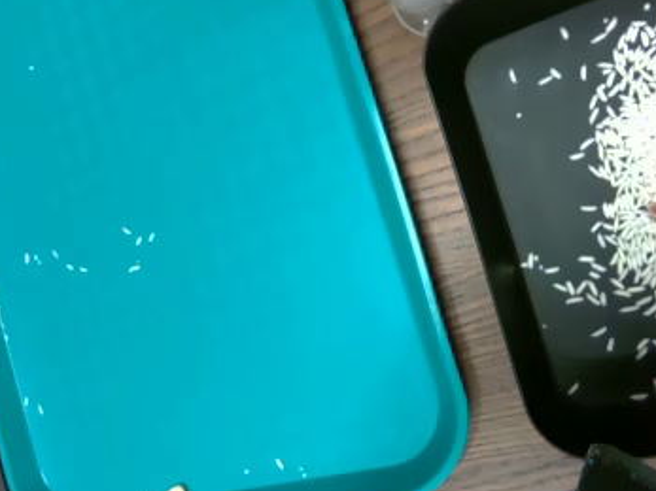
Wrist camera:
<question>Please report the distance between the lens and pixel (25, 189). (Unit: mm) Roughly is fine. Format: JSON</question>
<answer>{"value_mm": 379}</answer>
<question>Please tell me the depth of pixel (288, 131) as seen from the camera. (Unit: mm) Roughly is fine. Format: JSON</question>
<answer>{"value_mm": 314}</answer>
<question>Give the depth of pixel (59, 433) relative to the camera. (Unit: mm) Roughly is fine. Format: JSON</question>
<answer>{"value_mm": 381}</answer>
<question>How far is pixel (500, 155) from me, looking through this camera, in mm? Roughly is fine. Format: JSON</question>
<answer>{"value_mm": 280}</answer>
